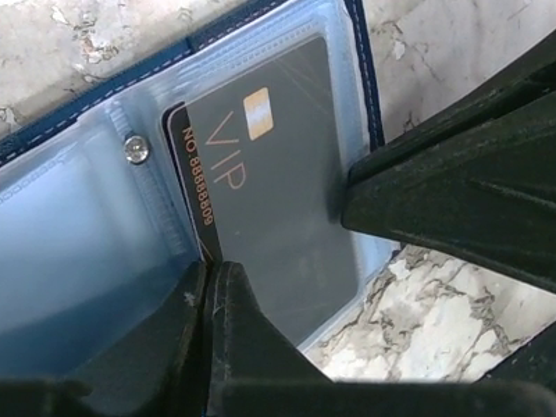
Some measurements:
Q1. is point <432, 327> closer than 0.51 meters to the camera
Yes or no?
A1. yes

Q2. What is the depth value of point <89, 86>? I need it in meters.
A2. Somewhere near 0.131 meters.

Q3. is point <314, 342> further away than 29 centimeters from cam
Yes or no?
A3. no

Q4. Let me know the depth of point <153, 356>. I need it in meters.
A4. It's 0.085 meters away.

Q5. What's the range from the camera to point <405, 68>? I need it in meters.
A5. Somewhere near 0.203 meters.

